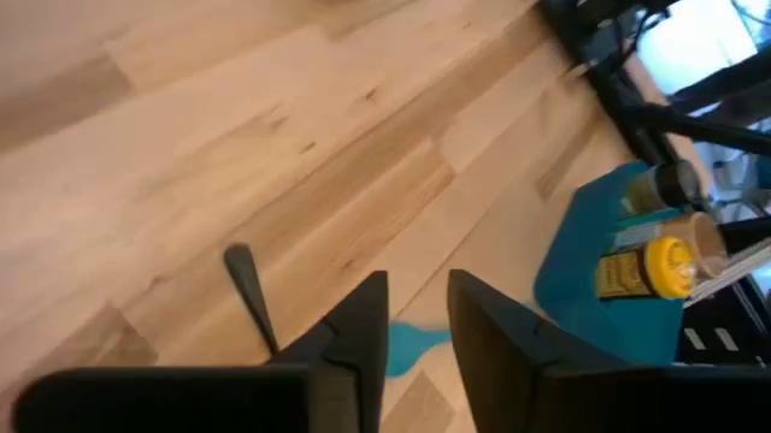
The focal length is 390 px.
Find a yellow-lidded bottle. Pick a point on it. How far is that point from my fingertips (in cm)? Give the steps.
Where the fingertips would meet: at (424, 288), depth: about 11.0 cm
Yellow-lidded bottle: at (648, 271), depth: about 30.2 cm
Ahead = object depth - fingertip depth = 30.2 - 11.0 = 19.2 cm
Right of the fingertips: about 19.4 cm
Down from the fingertips: about 2.1 cm
Straight-line distance = sqrt(ahead^2 + right^2 + down^2) = sqrt(19.2^2 + 19.4^2 + 2.1^2) = 27.4 cm
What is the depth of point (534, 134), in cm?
42.9
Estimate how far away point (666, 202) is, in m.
0.362
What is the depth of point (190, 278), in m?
0.229
